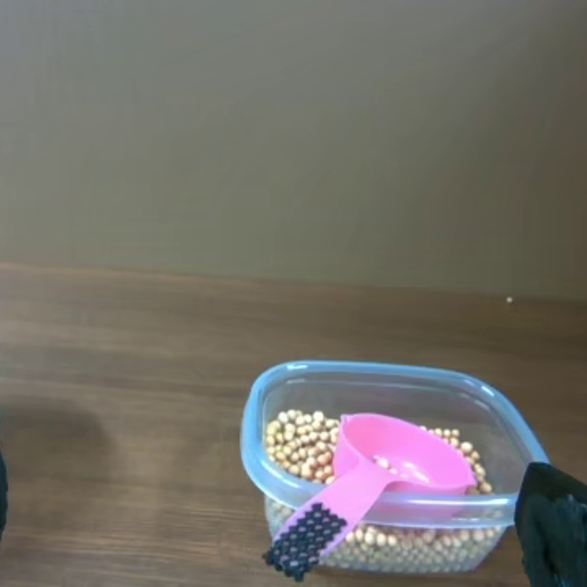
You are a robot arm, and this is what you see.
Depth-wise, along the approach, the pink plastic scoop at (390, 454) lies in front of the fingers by 17.8 cm.
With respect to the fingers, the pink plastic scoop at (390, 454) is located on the right.
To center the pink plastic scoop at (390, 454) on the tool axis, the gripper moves 7.5 cm to the right and 14.9 cm down.
